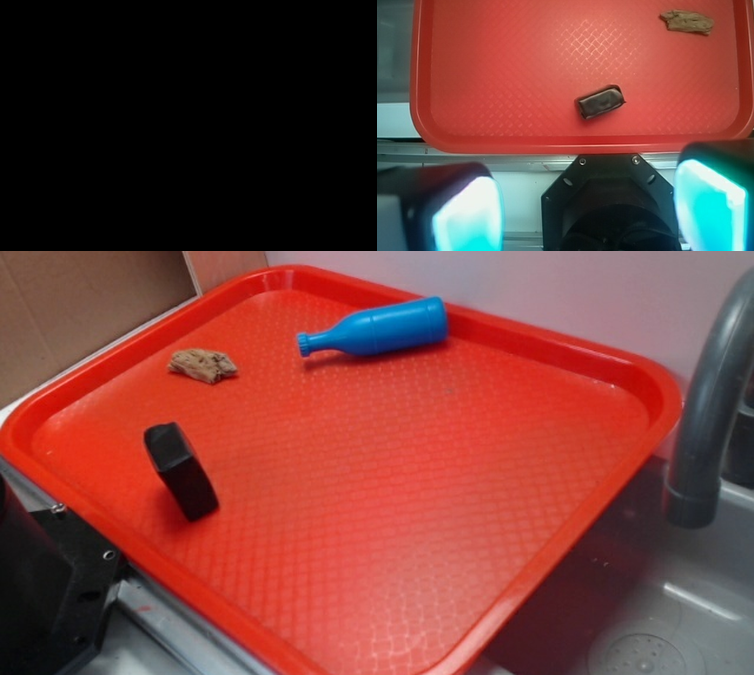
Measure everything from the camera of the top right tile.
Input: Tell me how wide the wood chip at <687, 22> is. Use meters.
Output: About 0.026 m.
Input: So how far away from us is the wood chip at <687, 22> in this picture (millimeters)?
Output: Close to 292 mm.
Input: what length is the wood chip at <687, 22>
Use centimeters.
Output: I'd guess 6.5 cm.
